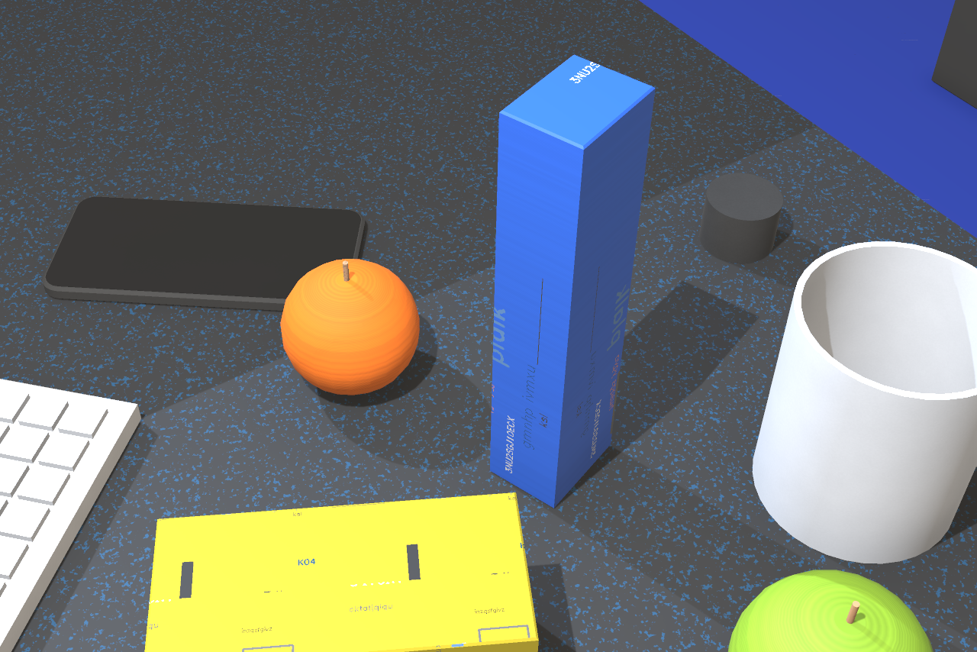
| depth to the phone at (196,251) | 0.67 m. |
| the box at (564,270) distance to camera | 0.47 m. |
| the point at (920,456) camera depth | 0.50 m. |
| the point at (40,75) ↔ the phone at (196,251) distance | 0.21 m. |
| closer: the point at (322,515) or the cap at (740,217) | The point at (322,515). |
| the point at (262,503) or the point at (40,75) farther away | The point at (40,75). |
